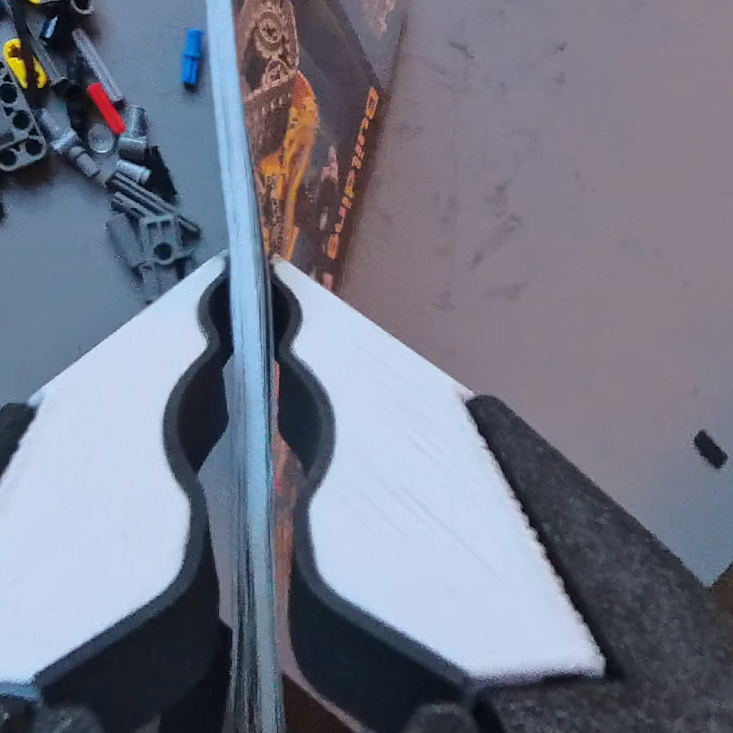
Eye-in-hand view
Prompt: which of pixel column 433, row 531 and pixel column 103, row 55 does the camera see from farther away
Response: Pixel column 103, row 55

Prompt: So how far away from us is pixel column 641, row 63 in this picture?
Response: 26.1 cm

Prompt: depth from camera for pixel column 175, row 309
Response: 11.1 cm

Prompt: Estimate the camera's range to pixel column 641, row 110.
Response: 26.4 cm

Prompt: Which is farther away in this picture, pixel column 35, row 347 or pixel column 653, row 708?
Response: Pixel column 35, row 347

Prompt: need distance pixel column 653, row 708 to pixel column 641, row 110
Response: 23.9 cm

